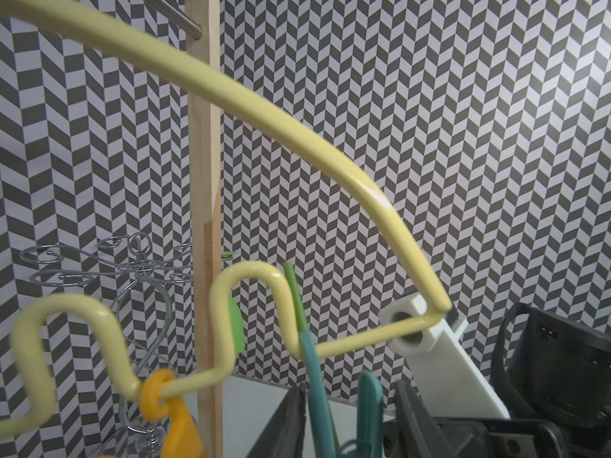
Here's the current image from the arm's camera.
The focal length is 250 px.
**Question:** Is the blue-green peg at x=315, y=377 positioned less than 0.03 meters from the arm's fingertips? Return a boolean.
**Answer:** True

